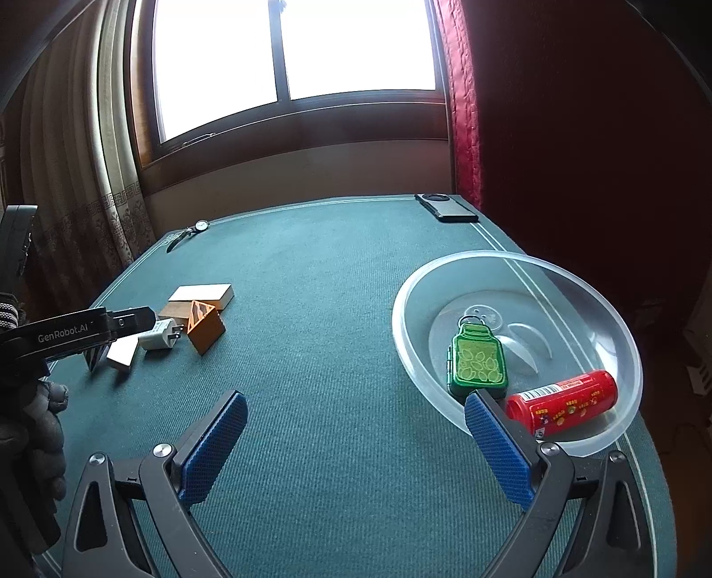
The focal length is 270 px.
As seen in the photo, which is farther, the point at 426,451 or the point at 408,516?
the point at 426,451

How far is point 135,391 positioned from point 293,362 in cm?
17.1

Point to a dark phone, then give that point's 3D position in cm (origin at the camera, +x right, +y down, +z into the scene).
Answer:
(447, 207), at (16.8, -19.7, 46.7)

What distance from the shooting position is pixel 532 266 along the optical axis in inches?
10.20

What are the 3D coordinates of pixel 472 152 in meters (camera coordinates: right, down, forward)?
(0.236, -0.329, 0.455)

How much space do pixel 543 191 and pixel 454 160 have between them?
237 mm

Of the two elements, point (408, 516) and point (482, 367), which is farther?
point (482, 367)

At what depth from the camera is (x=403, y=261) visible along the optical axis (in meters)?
0.33

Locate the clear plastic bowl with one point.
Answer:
(623, 320)

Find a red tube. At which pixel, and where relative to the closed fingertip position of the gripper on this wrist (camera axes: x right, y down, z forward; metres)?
[563, 402], offset (0.128, 0.020, 0.000)

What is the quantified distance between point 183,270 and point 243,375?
0.29m

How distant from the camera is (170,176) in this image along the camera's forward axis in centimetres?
67.4

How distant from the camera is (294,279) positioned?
319mm

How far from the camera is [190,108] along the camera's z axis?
0.62 metres

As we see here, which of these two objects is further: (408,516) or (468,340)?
(468,340)

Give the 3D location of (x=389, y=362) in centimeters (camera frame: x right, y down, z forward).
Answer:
(2.5, 3.8, 21.2)

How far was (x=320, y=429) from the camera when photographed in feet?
0.56

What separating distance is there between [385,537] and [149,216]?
1115 millimetres

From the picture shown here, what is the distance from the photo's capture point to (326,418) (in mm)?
177

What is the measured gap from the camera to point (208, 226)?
563 mm

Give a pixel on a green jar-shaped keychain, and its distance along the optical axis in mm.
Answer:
[477, 363], 176 mm
